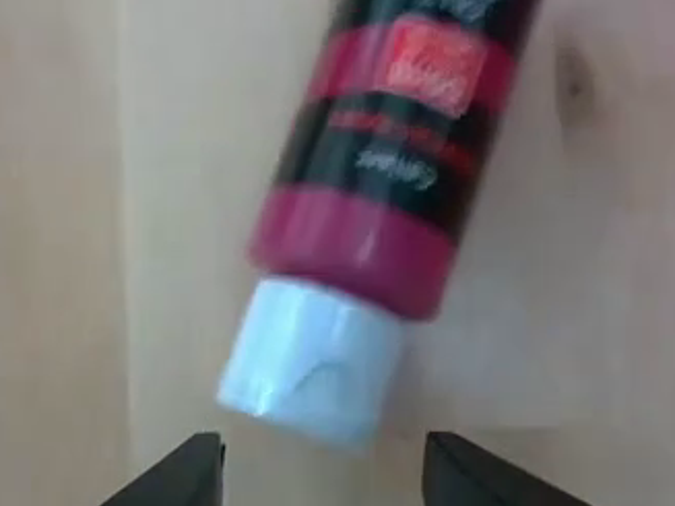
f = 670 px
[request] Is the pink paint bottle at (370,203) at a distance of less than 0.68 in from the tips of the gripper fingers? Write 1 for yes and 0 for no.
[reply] 0
